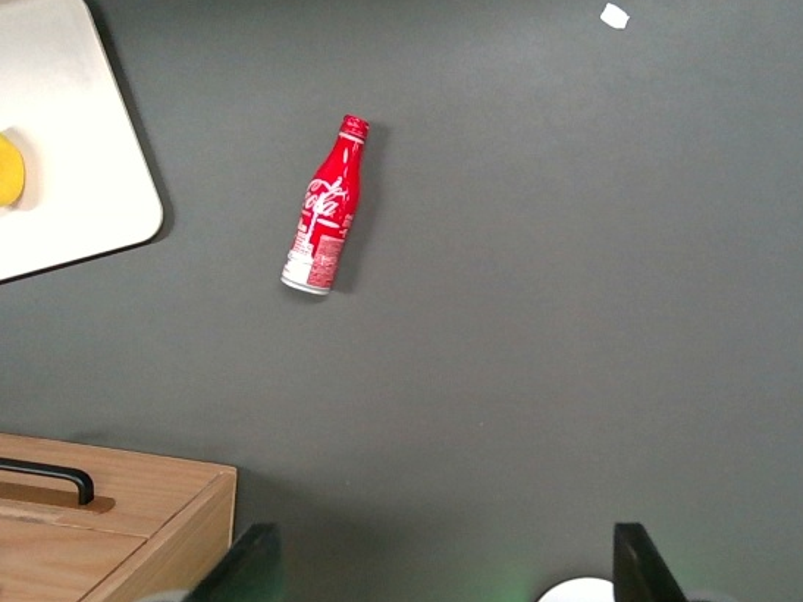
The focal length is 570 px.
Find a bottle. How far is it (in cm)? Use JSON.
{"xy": [331, 198], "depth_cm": 58.5}
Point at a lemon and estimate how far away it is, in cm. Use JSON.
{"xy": [11, 162], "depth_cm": 58.7}
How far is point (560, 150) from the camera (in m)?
0.632
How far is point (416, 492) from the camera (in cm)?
70.1
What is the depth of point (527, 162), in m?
0.633
